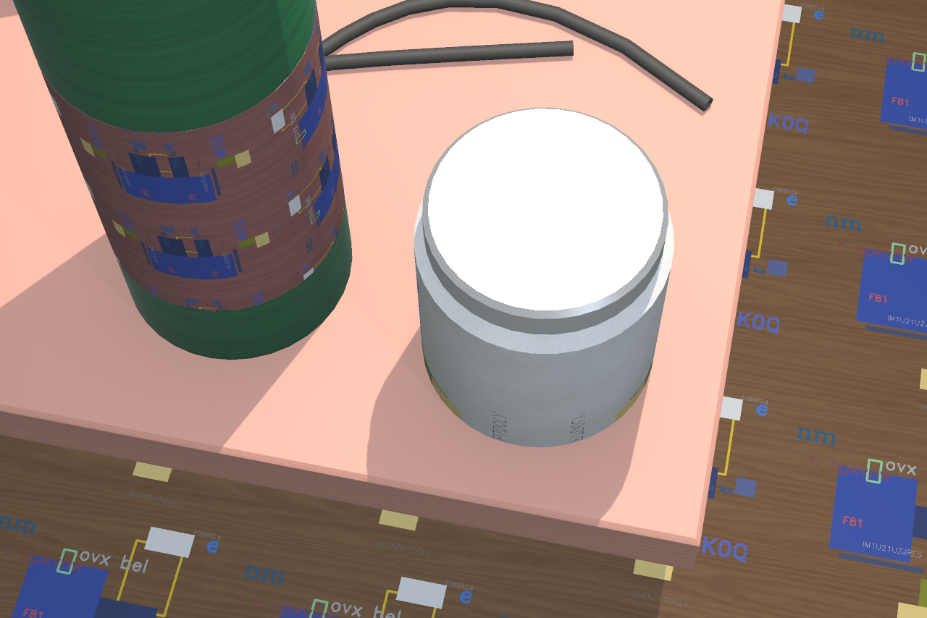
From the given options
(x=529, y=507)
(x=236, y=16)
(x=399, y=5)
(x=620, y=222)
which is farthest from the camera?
(x=399, y=5)

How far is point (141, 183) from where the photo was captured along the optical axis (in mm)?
533

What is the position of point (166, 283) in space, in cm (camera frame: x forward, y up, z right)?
(59.4, 0.9, -10.4)

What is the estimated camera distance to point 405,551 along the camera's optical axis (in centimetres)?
133.3

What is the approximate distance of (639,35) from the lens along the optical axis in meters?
0.71

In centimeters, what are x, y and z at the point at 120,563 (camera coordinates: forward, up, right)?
(133.2, -19.9, -26.8)

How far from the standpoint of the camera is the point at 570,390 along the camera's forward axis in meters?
0.58

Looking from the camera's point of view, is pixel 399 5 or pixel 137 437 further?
pixel 399 5

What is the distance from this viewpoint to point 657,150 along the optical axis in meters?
0.68

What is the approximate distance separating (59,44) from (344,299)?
0.20 m

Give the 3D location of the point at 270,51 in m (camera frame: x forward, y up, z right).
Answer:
(0.495, 0.075, -0.056)

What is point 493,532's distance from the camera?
133.9 cm

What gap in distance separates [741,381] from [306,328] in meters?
0.81

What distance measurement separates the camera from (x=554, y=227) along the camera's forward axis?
548 mm

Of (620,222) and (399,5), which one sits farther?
(399,5)

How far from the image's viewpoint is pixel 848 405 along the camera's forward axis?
138.5 cm

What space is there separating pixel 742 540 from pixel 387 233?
0.74 m

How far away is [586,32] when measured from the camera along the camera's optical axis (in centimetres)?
70.5

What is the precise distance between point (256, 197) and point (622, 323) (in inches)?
4.94

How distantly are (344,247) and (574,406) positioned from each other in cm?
11.2

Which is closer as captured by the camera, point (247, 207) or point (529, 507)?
point (247, 207)

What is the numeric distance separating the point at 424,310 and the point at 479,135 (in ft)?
0.21

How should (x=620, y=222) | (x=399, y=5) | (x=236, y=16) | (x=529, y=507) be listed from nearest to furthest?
(x=236, y=16) → (x=620, y=222) → (x=529, y=507) → (x=399, y=5)
